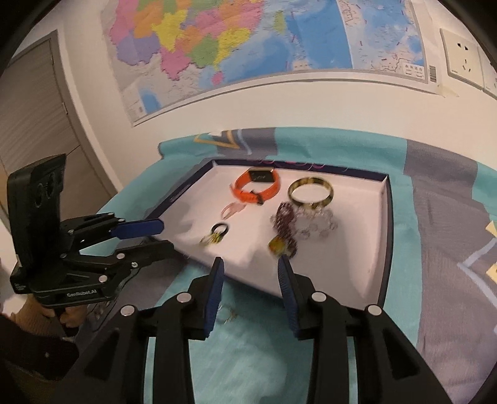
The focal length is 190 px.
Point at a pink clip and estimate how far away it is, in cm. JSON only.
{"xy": [235, 206], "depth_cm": 26.4}
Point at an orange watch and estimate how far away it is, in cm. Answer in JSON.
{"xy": [254, 174], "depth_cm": 28.8}
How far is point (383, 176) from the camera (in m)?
0.197
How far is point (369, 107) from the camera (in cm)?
23.6
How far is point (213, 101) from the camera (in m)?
0.388
